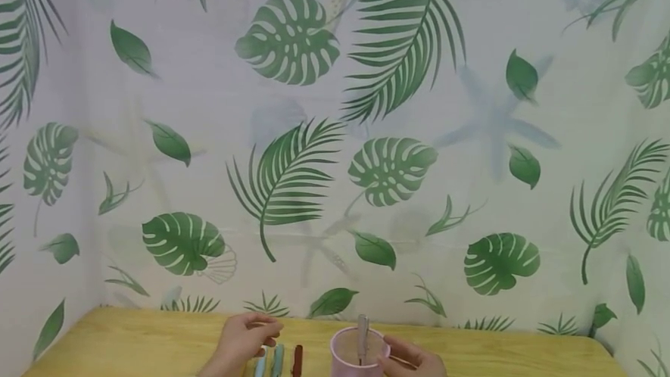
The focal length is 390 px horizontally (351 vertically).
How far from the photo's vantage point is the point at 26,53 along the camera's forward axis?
1.704ft

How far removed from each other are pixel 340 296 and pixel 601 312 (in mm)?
512

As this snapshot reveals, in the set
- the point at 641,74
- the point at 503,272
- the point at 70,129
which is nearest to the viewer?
the point at 641,74

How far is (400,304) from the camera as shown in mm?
744

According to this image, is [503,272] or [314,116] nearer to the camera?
[314,116]

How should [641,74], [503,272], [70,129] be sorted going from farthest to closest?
[503,272], [70,129], [641,74]

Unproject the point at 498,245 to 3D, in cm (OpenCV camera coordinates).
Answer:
(29.4, 11.3, 68.9)

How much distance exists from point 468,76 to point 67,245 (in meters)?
0.714

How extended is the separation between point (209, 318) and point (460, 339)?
1.597 ft

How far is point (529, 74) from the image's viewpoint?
0.595m

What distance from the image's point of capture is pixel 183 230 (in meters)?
0.706

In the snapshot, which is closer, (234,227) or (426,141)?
(426,141)

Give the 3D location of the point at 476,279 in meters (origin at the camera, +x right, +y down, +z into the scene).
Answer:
(0.265, 0.190, 0.717)

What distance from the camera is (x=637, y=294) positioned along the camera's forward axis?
63.3 centimetres

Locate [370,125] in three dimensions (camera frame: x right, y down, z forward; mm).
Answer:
(57, -110, 624)

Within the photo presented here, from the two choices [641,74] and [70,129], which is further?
[70,129]

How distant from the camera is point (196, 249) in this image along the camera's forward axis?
719mm

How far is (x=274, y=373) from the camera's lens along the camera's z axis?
24.52 inches

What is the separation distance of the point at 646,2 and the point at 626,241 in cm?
42.4

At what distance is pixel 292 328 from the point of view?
73.4 cm

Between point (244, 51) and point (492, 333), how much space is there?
0.713m

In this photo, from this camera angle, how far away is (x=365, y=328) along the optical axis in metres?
0.601

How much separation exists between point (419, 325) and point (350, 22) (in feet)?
2.007
